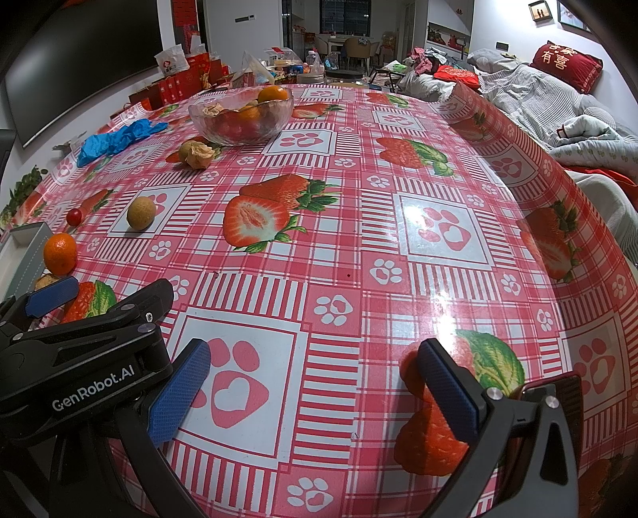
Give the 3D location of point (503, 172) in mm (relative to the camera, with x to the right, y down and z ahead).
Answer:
(231, -121, 211)

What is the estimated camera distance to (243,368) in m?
0.11

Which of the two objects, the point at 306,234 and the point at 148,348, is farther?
the point at 306,234

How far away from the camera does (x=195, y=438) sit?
8.5 cm

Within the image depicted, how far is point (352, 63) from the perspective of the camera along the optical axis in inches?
118.93

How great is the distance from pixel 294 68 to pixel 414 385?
1147mm

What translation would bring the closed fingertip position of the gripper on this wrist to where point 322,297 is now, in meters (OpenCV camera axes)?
(0.004, -0.023, 0.002)

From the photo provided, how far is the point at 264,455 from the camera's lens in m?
0.08

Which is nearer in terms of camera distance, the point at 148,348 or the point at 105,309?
the point at 148,348

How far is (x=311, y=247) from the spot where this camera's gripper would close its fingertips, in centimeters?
5.7

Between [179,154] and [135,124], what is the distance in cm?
25.0

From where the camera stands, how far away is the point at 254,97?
0.27 metres

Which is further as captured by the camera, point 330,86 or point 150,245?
point 330,86

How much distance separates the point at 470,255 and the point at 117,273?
0.26 m

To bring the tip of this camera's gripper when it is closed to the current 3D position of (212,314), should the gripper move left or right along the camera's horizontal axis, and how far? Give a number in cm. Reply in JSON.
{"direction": "left", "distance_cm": 5.6}

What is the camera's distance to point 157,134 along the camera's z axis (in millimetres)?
313

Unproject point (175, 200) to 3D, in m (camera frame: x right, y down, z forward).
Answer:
(-0.122, -0.065, 0.188)

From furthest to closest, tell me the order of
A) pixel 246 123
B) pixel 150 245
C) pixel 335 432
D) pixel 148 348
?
pixel 246 123
pixel 150 245
pixel 335 432
pixel 148 348

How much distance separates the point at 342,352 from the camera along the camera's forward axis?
0.11 m

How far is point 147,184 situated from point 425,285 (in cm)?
28.0

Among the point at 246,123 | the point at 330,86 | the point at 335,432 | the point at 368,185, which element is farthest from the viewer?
the point at 330,86

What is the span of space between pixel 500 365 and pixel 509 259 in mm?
90

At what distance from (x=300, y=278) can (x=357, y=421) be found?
82mm

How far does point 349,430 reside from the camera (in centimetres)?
9.1

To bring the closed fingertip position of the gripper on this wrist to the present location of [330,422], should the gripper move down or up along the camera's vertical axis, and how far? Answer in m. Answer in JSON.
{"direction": "down", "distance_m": 0.030}

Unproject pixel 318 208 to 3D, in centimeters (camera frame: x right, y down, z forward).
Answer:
(0.4, -4.6, 17.3)

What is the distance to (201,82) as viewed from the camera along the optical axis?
1.72 meters
